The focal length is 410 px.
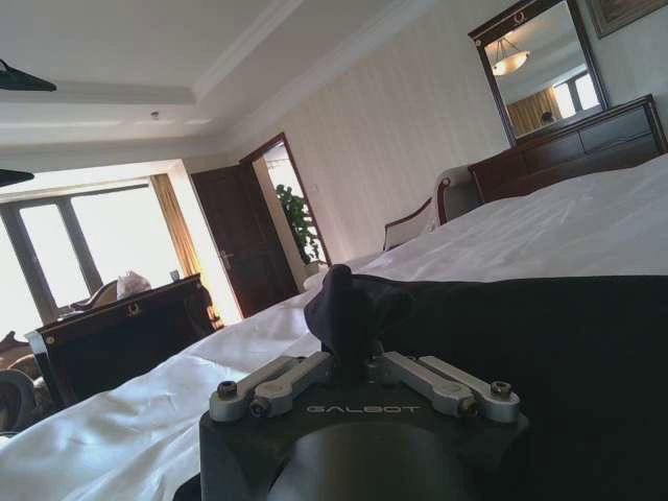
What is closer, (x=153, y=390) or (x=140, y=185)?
(x=153, y=390)

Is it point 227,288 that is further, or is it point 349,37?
point 227,288

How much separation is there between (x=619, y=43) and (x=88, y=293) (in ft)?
18.070

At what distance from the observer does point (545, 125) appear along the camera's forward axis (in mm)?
3135

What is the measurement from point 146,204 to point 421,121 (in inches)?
146.83

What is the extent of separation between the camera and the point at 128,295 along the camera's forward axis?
2.953m

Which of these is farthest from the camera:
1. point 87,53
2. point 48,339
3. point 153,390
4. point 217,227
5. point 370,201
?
point 217,227

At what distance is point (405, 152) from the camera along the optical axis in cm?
395.1

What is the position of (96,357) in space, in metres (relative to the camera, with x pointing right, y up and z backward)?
(-1.561, -0.695, -2.719)

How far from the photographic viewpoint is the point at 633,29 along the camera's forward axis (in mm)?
2709

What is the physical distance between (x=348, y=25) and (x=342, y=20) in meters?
0.127

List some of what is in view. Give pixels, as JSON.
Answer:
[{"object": "black fabric", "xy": [350, 303]}]

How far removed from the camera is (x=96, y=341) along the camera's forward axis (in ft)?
8.985

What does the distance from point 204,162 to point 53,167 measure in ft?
5.423

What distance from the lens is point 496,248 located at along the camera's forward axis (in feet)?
2.152

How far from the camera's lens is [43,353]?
2.525 m

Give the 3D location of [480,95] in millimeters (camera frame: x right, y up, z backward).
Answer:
(1261, 1324, -3395)

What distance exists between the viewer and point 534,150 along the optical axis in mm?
2834
